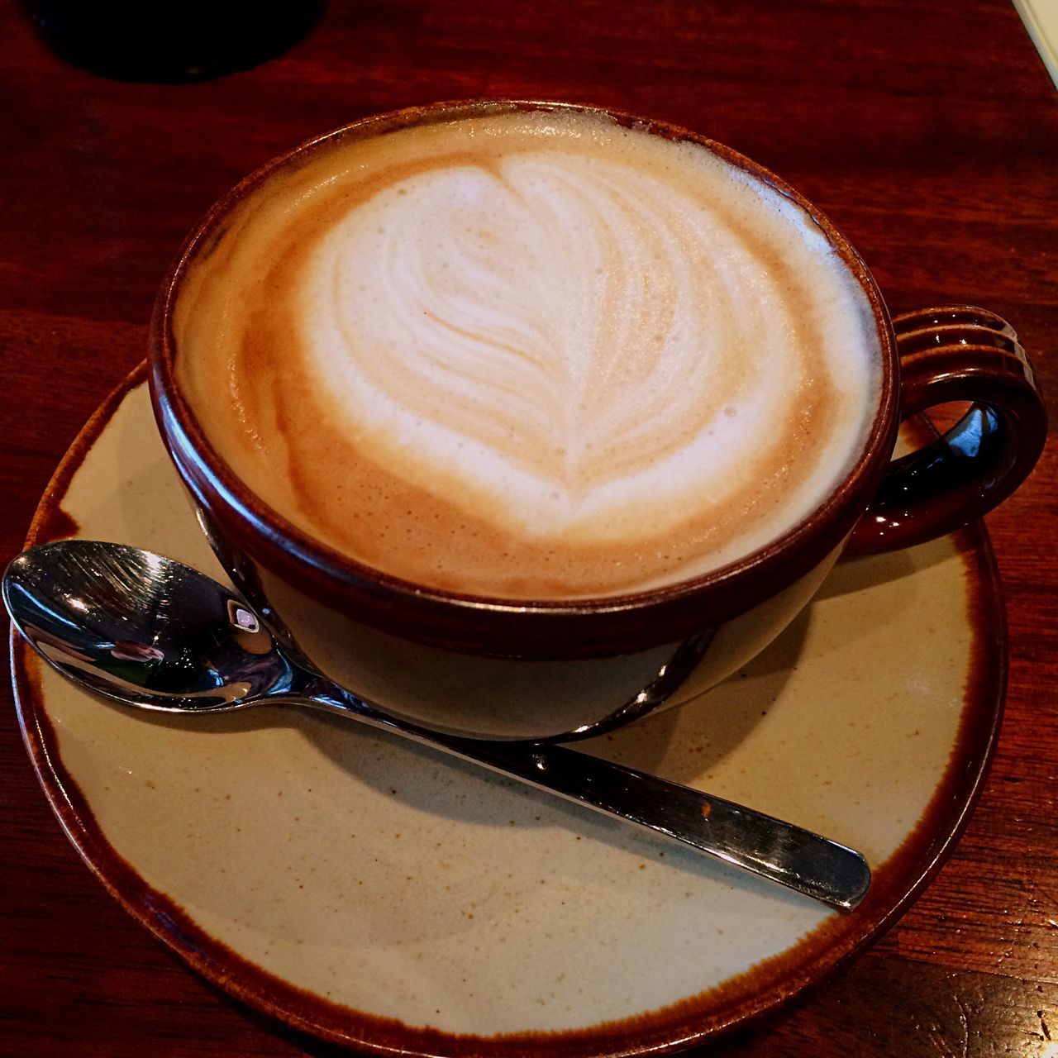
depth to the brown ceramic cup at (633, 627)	0.20 m.
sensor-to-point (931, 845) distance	0.23 m.
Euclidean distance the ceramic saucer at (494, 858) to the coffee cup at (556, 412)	0.07 m.
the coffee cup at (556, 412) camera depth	0.24 m.
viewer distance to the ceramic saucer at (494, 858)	0.23 m.
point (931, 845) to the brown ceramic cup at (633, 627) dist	0.07 m.
